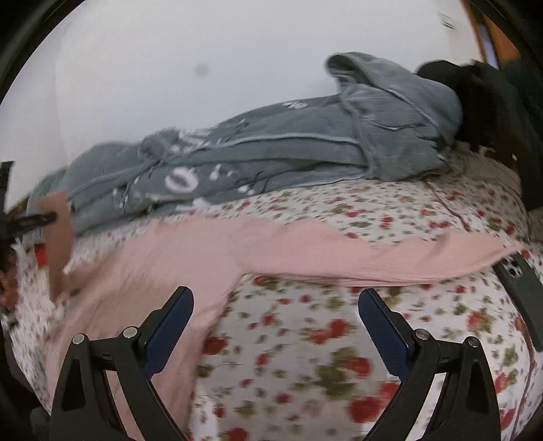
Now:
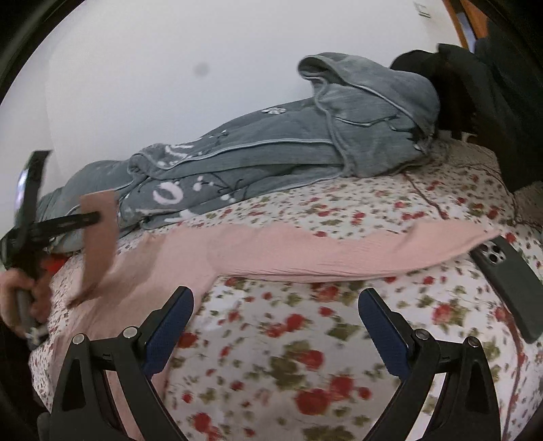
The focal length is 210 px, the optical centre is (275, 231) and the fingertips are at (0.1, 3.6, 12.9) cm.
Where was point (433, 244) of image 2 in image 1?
[461, 254]
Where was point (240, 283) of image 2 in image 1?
[271, 282]
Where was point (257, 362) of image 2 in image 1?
[303, 371]
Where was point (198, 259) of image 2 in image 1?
[217, 253]
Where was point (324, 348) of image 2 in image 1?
[372, 355]
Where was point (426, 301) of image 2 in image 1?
[461, 309]
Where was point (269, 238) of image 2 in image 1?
[296, 236]
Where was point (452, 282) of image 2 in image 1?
[481, 292]
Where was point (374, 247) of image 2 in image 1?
[407, 253]
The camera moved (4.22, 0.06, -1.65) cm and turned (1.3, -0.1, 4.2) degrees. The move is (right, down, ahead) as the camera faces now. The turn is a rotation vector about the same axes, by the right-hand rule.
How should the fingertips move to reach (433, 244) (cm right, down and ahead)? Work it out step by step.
Match in image 1: (461, 254)
Lens distortion: too large to triangulate
Estimated depth ≈ 18.7 cm
Right of the camera ≈ 17.7 cm
Down from the camera ≈ 1.4 cm
Offset = (right, down, depth) - fingertips = (17.7, 1.4, 18.7) - (0.1, 3.6, 12.9) = (17.6, -2.2, 5.8) cm
Between the fingers? no
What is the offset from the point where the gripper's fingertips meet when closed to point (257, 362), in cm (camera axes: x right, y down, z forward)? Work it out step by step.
Match in image 1: (303, 371)
Lens distortion: too large to triangulate
Estimated depth ≈ 14.2 cm
Right of the camera ≈ -1.4 cm
Down from the camera ≈ 10.3 cm
Offset = (right, down, depth) - fingertips = (-1.4, 10.3, 14.2) - (0.1, 3.6, 12.9) = (-1.5, 6.7, 1.3) cm
Between the fingers? no
